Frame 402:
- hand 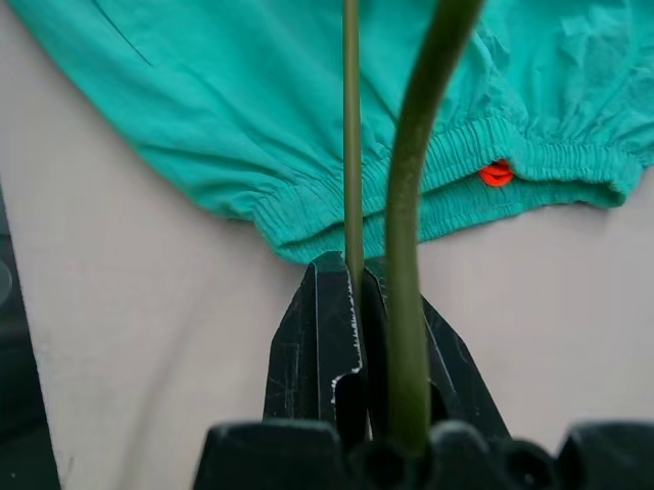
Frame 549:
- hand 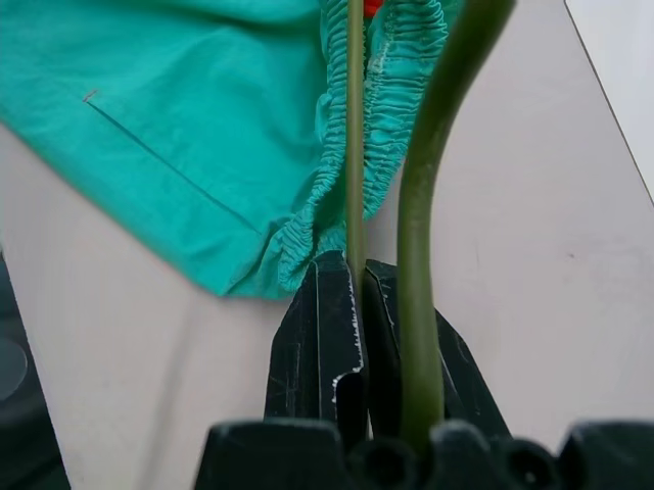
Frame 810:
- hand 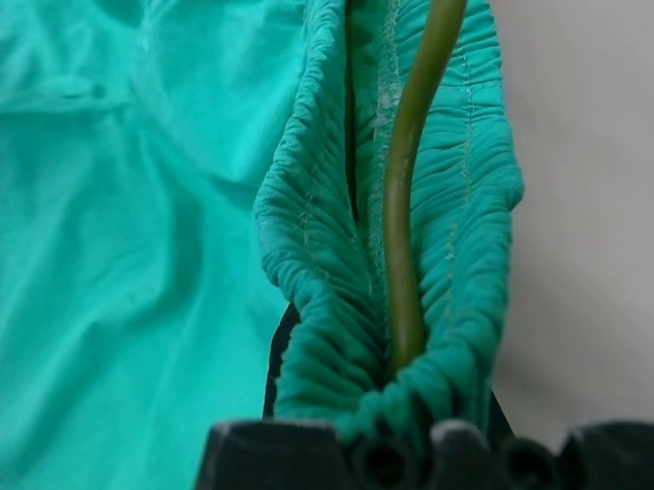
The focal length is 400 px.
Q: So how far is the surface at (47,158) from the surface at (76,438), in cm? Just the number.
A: 15
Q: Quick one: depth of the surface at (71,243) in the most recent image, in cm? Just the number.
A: 22
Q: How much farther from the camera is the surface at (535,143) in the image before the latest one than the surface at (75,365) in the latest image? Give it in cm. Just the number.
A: 5
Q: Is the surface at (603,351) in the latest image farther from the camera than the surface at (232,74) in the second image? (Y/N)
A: N.
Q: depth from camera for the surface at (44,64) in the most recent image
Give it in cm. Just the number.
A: 23
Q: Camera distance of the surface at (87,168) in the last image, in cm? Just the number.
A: 22
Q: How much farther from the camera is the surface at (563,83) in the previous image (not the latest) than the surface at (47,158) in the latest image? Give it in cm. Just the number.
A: 4
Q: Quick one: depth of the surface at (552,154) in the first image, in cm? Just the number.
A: 22
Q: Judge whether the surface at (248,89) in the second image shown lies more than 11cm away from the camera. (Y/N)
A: Y.
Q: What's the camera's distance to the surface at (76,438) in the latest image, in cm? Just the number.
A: 20
